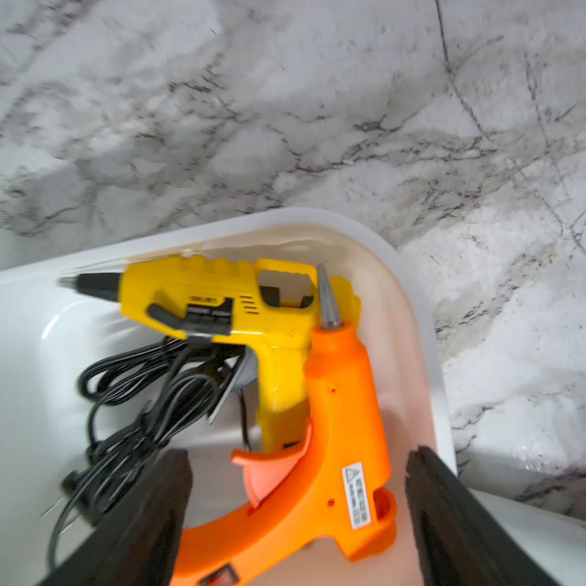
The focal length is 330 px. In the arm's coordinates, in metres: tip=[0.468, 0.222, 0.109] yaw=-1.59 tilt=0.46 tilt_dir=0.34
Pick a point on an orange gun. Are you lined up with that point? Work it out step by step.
Orange gun: pixel (318, 493)
Where the gripper would land: (318, 413)
Offset right in the picture ≈ 0.001 m
Offset up in the picture ≈ -0.031 m
Picture right, in the arm's axes = (cos(yaw), sin(yaw)) = (cos(-1.59), sin(-1.59)) = (-0.019, -1.000)
Picture up, in the arm's axes = (-sin(yaw), cos(yaw)) = (1.000, -0.019)
Move = offset right × picture right + offset up × picture up = 0.001 × (-0.019, -1.000) + (-0.031) × (1.000, -0.019) = (-0.031, 0.000) m
Target = tip + move = (0.468, 0.222) + (-0.031, 0.000) = (0.437, 0.222) m
Distance to move = √((-0.031)² + 0.000²) = 0.031 m
Lined up (within 0.02 m)? 0.031 ≥ 0.02, so no
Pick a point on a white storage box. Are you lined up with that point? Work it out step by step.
White storage box: pixel (9, 334)
Where the gripper would land: (318, 413)
Offset right in the picture ≈ -0.196 m
Offset up in the picture ≈ 0.017 m
Picture right, in the arm's axes = (cos(yaw), sin(yaw)) = (cos(-1.59), sin(-1.59)) = (-0.019, -1.000)
Picture up, in the arm's axes = (-sin(yaw), cos(yaw)) = (1.000, -0.019)
Move = offset right × picture right + offset up × picture up = -0.196 × (-0.019, -1.000) + 0.017 × (1.000, -0.019) = (0.021, 0.196) m
Target = tip + move = (0.468, 0.222) + (0.021, 0.196) = (0.489, 0.418) m
Distance to move = √(0.021² + 0.196²) = 0.197 m
Lined up (within 0.02 m)? 0.197 ≥ 0.02, so no
